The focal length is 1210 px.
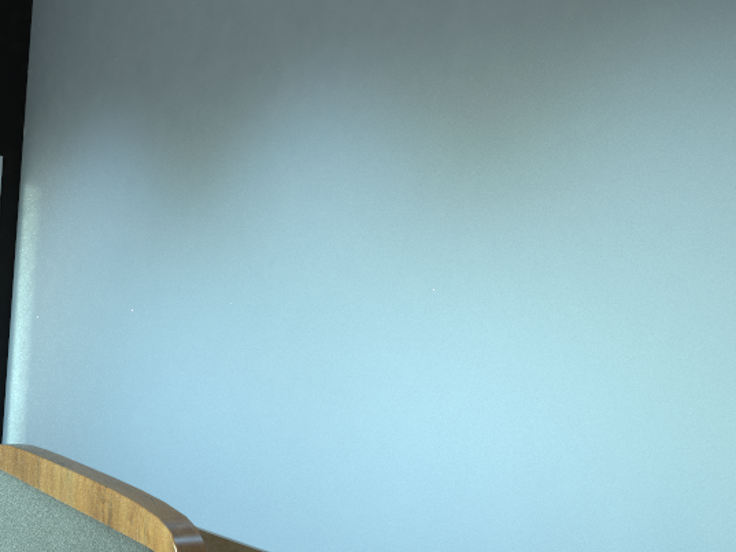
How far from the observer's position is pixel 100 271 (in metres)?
7.18

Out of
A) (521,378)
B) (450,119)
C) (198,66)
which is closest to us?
(521,378)

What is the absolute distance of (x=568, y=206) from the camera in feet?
14.6

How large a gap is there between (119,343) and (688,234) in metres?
3.82

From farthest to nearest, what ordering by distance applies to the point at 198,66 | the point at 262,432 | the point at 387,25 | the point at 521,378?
the point at 198,66 → the point at 262,432 → the point at 387,25 → the point at 521,378

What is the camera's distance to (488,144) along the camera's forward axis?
15.7ft

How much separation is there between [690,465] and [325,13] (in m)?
2.72

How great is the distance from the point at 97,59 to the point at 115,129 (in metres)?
0.55

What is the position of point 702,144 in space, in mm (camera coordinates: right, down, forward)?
(1075, -428, 4053)

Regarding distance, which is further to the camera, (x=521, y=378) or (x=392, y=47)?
(x=392, y=47)

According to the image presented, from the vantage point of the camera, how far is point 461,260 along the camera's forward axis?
486 cm

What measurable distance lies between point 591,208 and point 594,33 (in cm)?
63

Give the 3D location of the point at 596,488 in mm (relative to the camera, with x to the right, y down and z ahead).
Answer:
(777, 726, 4296)

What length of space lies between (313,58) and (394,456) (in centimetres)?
190

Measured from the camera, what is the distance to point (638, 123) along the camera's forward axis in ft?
13.9

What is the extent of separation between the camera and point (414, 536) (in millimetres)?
4970

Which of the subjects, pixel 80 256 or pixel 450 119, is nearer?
pixel 450 119

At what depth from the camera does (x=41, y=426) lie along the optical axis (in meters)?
7.66

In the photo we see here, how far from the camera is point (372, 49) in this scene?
17.6 feet

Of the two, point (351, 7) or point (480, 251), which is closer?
point (480, 251)

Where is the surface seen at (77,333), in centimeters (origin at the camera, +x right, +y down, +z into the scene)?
(-179, 36, 736)

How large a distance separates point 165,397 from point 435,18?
265 centimetres

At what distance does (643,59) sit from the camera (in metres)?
4.25
